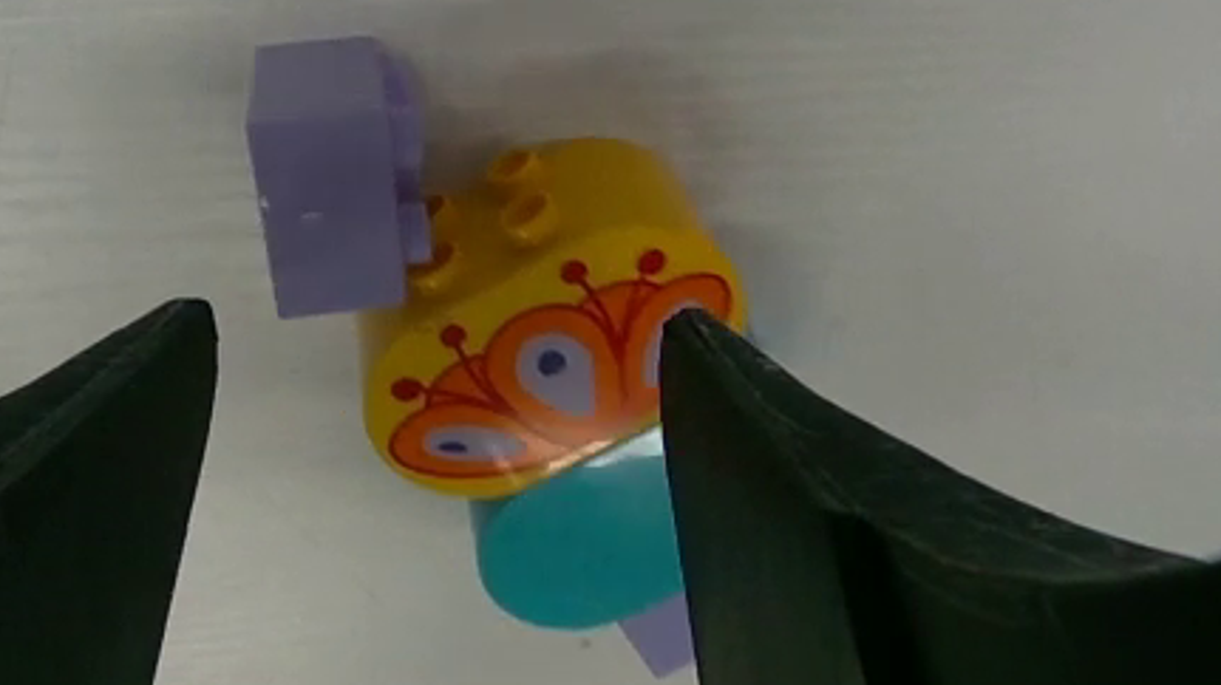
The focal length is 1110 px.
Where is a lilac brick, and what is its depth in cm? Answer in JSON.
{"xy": [332, 106], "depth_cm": 15.5}
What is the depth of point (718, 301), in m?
0.17
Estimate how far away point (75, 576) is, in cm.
9.8
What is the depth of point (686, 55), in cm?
18.7
